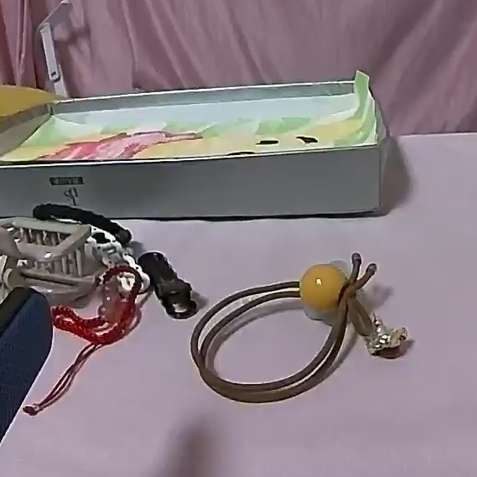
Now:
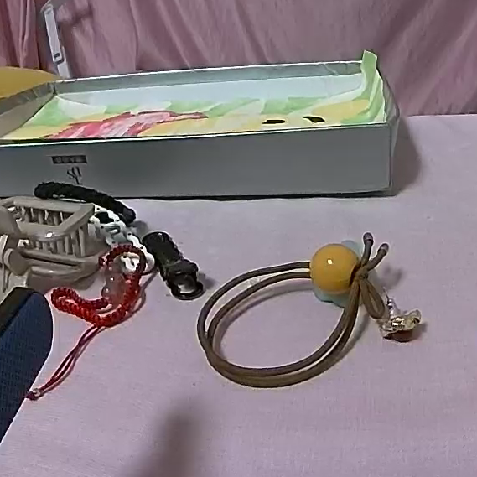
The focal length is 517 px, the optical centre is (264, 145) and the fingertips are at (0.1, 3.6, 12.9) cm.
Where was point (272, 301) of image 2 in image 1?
[263, 319]
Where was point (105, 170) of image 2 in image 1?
[101, 191]
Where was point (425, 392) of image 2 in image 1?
[411, 407]
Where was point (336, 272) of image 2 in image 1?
[325, 291]
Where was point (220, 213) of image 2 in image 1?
[214, 233]
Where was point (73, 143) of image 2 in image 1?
[71, 165]
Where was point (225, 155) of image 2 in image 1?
[219, 176]
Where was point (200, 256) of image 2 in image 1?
[194, 276]
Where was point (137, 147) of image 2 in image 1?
[134, 169]
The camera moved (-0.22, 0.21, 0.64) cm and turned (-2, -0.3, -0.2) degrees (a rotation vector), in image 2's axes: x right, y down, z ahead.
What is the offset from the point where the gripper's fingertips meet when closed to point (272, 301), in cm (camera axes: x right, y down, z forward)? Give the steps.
In image 1: (263, 319)
Lens distortion: small
With the camera's turn undone = (263, 319) rotated by (2, 0.3, 0.2) degrees = (265, 299)
Disparity in x = 265 - 272 = -7 px, too small to triangulate
Estimated depth ≈ 19.2 cm
Right of the camera ≈ 0.3 cm
Down from the camera ≈ 6.0 cm
Offset = (right, down, depth) - fingertips = (0.3, 6.0, 19.2) - (0.1, 3.6, 12.9) = (0.2, 2.4, 6.3) cm
Would the fingertips close on that exact spot? no
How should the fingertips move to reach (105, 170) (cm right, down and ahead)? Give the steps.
In image 1: (101, 191)
Lens distortion: small
With the camera's turn undone = (101, 191) rotated by (2, 0.3, 0.2) degrees = (104, 172)
Disparity in y = 172 - 170 = 2 px, too small to triangulate
Estimated depth ≈ 28.2 cm
Right of the camera ≈ -9.0 cm
Down from the camera ≈ 1.4 cm
Offset = (right, down, depth) - fingertips = (-9.0, 1.4, 28.2) - (0.1, 3.6, 12.9) = (-9.1, -2.2, 15.3) cm
Would the fingertips close on that exact spot? no
